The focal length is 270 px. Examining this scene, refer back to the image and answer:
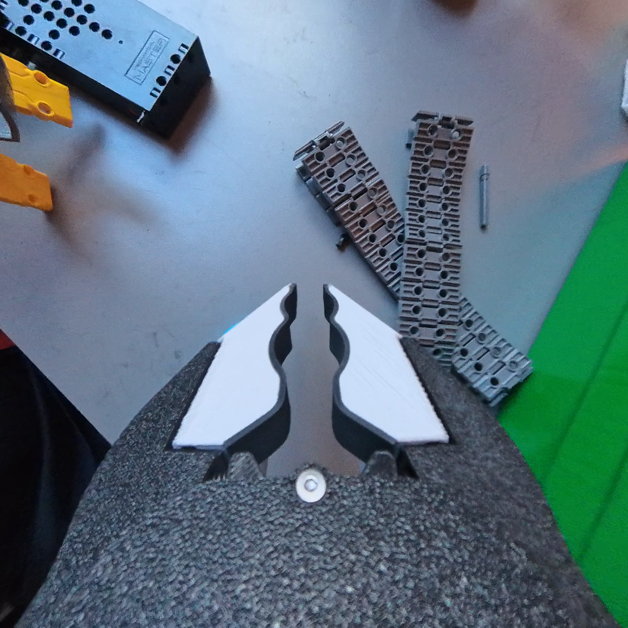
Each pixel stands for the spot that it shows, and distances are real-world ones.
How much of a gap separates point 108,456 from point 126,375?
0.133 metres

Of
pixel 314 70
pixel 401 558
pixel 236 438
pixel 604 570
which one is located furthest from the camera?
pixel 314 70

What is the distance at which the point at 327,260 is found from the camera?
0.182 meters

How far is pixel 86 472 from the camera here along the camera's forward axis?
24.5cm

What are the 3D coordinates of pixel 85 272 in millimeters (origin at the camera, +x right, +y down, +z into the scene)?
(-149, -27, 173)

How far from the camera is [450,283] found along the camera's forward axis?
17.0 centimetres

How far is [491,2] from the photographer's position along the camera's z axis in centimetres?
20.1

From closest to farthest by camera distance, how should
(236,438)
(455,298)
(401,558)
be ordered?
(401,558) → (236,438) → (455,298)

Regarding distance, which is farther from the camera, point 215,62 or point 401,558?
point 215,62

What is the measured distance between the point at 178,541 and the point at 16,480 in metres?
0.279

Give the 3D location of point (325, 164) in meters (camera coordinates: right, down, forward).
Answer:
(0.008, -0.094, 0.168)

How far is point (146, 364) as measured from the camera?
0.171 m

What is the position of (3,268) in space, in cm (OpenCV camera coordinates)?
(-19.9, -2.9, 17.1)

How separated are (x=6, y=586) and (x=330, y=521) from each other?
1.103ft

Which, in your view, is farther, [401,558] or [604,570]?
[604,570]

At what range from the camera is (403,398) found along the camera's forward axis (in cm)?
7.4

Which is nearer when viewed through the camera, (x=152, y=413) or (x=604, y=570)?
(x=152, y=413)

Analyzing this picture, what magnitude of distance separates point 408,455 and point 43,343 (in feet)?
0.729

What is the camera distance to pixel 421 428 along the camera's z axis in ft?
0.218

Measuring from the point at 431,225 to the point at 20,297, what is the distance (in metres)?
0.268

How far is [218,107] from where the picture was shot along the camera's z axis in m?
0.185

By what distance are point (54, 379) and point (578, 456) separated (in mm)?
287

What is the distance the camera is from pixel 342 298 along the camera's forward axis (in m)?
0.120
